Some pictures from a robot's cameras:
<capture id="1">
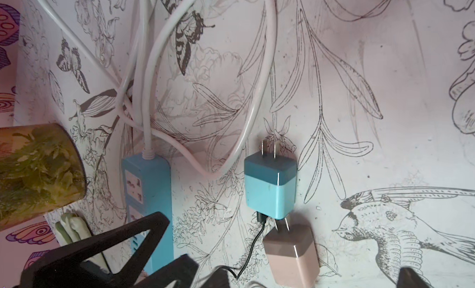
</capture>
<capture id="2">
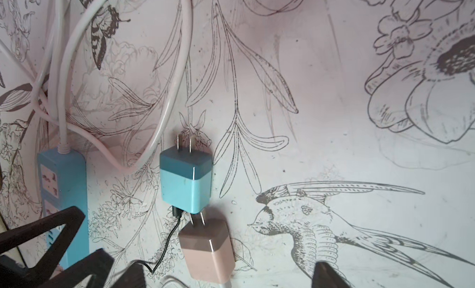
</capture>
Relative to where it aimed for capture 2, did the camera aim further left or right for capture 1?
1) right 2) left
2
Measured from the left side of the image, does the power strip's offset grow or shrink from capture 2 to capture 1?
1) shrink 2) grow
2
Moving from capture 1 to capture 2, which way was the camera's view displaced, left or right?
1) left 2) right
2
